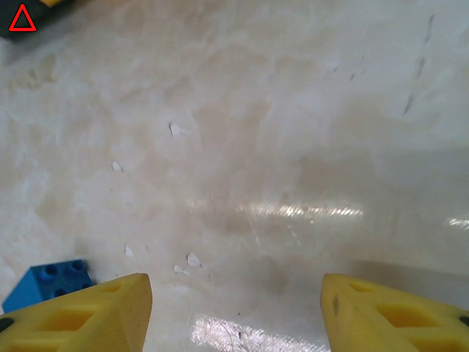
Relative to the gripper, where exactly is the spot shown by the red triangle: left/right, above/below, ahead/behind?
left by 15.4 cm, up by 8.8 cm, forward by 17.0 cm
